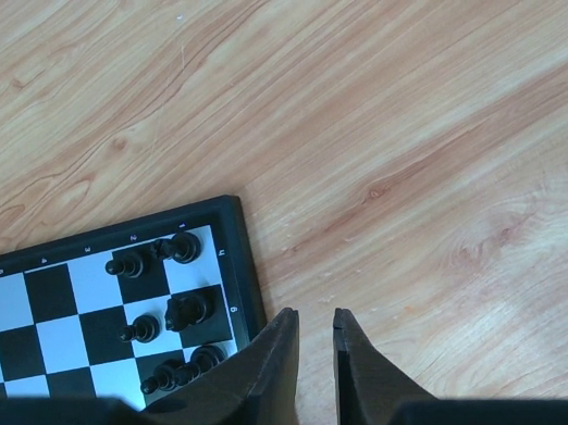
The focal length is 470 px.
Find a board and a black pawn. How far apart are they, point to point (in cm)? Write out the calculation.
Board: at (28, 309), depth ≈ 28.5 cm
Black pawn: at (125, 266), depth ≈ 25.8 cm
Gap in the image plane ≈ 7.7 cm
Depth gap = 28.5 − 25.8 = 2.7 cm
Distance = √(gap in the image plane² + depth gap²) = √(7.7² + 2.7²) = 8.2 cm
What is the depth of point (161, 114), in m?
0.277
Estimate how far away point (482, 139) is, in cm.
24.0
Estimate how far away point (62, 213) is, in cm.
29.5
